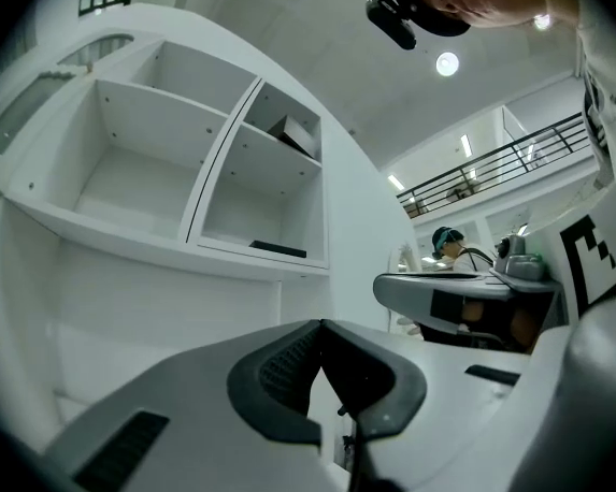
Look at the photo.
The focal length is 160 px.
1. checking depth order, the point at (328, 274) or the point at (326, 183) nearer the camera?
the point at (328, 274)
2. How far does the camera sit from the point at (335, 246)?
32.8 in
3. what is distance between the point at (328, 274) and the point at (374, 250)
32.1 in
